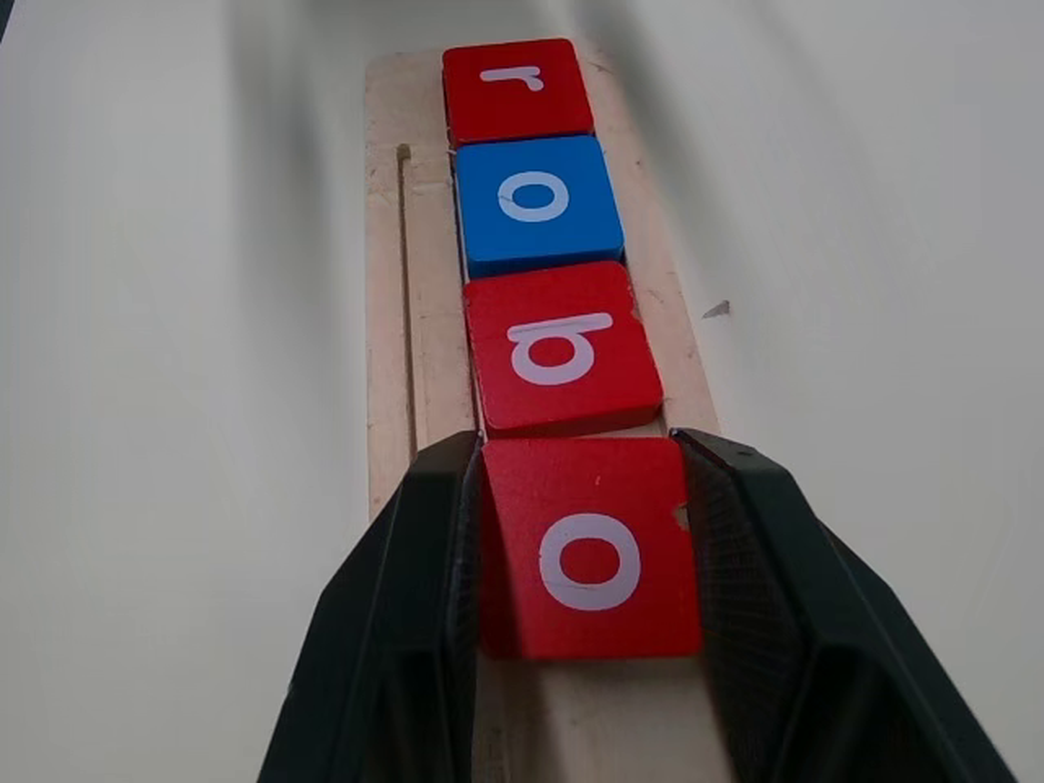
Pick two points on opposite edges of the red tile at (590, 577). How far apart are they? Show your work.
Real size ≈ 2.9 cm
Opposite edges: (590, 439), (590, 658)
Apparent size = 658 - 439 = 219 px
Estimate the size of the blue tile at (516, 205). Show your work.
Real size ≈ 2.9 cm
Opposite edges: (461, 213), (612, 193)
Apparent size = √((612 - 461)² + (213 - 193)²) = 152 px
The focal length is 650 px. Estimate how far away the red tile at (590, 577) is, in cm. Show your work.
Depth = focal length · real size / apparent size = 650 · 2.9 / 219 = 8.6 cm
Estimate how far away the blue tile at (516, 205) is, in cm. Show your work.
Depth = focal length · real size / apparent size = 650 · 2.9 / 152 = 12.4 cm
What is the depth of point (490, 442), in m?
0.092
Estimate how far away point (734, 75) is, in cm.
16.3
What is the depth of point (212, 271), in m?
0.137
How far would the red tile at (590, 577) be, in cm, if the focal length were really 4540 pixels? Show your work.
Depth = focal length · real size / apparent size = 4540 · 2.9 / 219 = 60.1 cm
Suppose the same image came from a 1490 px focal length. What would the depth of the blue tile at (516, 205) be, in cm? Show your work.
Depth = focal length · real size / apparent size = 1490 · 2.9 / 152 = 28.4 cm
